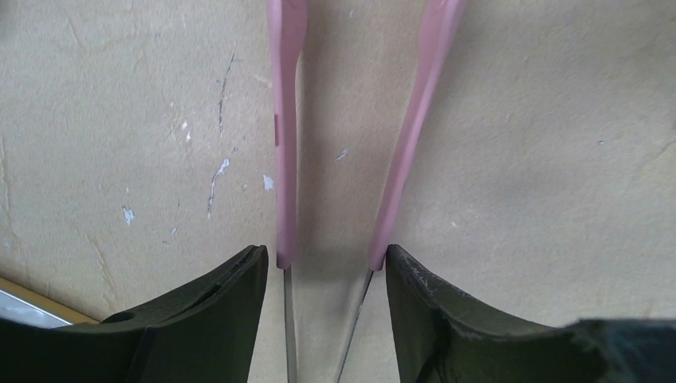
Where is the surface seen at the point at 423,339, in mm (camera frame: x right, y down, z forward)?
(19, 34, 81)

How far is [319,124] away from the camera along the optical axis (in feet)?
0.50

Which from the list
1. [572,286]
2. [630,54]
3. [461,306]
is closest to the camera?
[461,306]

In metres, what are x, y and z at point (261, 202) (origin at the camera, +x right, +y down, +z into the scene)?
(-0.039, 0.003, 0.162)

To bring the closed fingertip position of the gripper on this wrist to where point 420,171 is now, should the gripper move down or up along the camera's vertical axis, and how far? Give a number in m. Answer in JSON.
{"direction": "up", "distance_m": 0.036}

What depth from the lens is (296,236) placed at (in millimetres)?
166

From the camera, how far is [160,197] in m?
0.16

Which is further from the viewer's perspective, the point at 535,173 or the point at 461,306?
the point at 535,173

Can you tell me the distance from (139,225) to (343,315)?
0.365 ft

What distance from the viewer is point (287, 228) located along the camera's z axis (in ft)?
0.53

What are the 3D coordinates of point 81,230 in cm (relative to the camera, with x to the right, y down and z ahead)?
(-12.9, 1.8, 16.8)

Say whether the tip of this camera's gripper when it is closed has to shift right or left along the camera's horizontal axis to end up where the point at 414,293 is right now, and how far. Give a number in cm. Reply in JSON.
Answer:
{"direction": "right", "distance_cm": 2.7}

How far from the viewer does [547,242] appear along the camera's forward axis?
0.17m

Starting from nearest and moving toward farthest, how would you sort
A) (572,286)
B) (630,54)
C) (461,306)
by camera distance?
(461,306)
(630,54)
(572,286)

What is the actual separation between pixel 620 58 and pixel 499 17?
5.6 cm

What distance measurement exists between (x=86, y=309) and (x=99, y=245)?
0.126 feet

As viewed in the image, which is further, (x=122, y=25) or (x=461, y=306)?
(x=122, y=25)

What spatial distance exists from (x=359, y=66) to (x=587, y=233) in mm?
134

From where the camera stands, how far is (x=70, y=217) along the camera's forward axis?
0.545 feet

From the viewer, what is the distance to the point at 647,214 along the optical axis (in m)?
0.16

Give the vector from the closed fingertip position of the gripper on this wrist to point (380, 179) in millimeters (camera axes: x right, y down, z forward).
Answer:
(25, -32, 11)

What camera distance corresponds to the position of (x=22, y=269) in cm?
17.3

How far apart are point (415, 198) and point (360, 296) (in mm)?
57

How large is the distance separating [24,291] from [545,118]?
267mm

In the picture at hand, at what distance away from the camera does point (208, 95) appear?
15.1 cm

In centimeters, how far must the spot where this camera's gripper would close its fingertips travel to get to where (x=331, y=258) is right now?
2.2

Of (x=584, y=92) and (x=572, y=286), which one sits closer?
(x=584, y=92)
